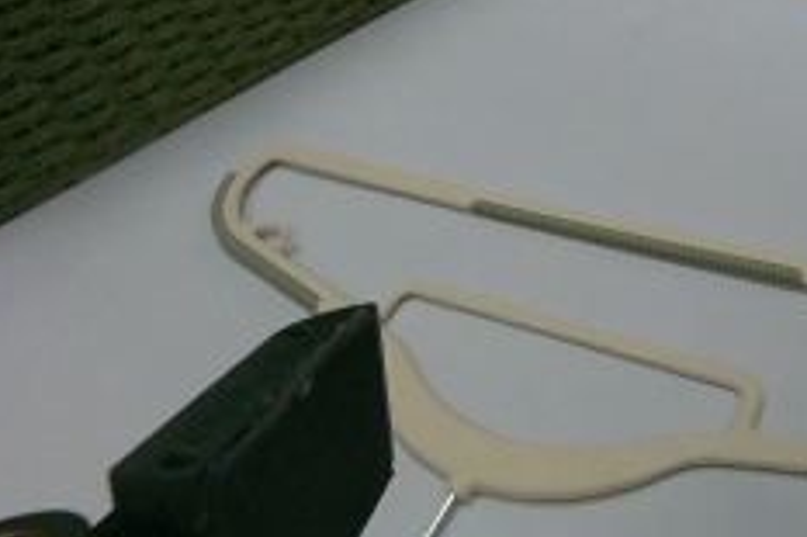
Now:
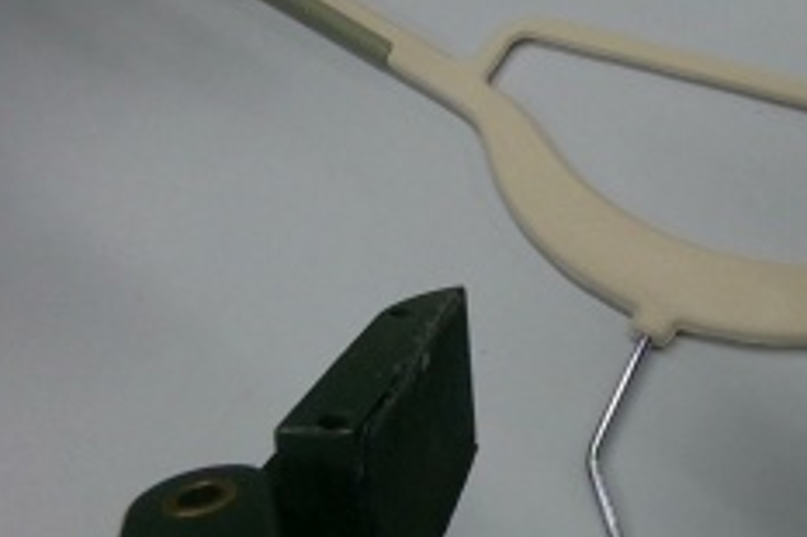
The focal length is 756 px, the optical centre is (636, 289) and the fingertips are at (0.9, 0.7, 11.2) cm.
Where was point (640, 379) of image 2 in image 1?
[447, 523]
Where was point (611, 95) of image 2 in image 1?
[461, 334]
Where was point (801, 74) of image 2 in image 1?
[585, 321]
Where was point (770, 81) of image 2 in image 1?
[564, 326]
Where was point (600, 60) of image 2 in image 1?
[458, 310]
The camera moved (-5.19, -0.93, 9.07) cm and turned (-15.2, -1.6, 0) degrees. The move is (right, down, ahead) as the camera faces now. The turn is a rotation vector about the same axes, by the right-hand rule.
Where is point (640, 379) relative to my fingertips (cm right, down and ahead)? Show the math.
Match in image 1: (447, 523)
Lens distortion: small
With the camera's turn undone = (447, 523) rotated by (15.2, 1.6, 0) degrees = (477, 315)
Shift in x = 477 - 640 = -163 px
Pixels from centre = 477 - 636 = -159 px
Depth = (focal length * move right - pixels from centre * move ahead) / shift = (756 * (-5.19) - (-159) * 9.07) / (-163) = (-3923.64 - (-1442.13)) / (-163) = -2481.51 / (-163) = 15.2 cm
Right of the camera = (x - centre x) * depth / focal length = (640 - 636) * 15.2 / 756 = 0.1 cm
Down from the camera = (y - centre y) * depth / focal length = (379 - 289) * 15.2 / 756 = 1.8 cm
Offset = (right, down, depth) - fingertips = (0.1, 1.8, 15.2) - (0.9, 0.7, 11.2) = (-0.8, 1.1, 4.0) cm
Would closing now pinch that exact spot? no
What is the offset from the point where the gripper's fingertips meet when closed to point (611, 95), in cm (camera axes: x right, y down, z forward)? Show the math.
Match in image 1: (461, 334)
Lens distortion: small
With the camera's turn undone = (461, 334) rotated by (15.2, 1.6, 0) degrees = (480, 131)
Shift in x = 480 - 611 = -131 px
Pixels from centre = 480 - 636 = -156 px
Depth = (focal length * move right - pixels from centre * move ahead) / shift = (756 * (-5.19) - (-156) * 9.07) / (-131) = (-3923.64 - (-1414.92)) / (-131) = -2508.72 / (-131) = 19.2 cm
Right of the camera = (x - centre x) * depth / focal length = (611 - 636) * 19.2 / 756 = -0.6 cm
Down from the camera = (y - centre y) * depth / focal length = (95 - 289) * 19.2 / 756 = -4.9 cm
Offset = (right, down, depth) - fingertips = (-0.6, -4.9, 19.2) - (0.9, 0.7, 11.2) = (-1.5, -5.6, 8.0) cm
Would closing now pinch that exact spot? no
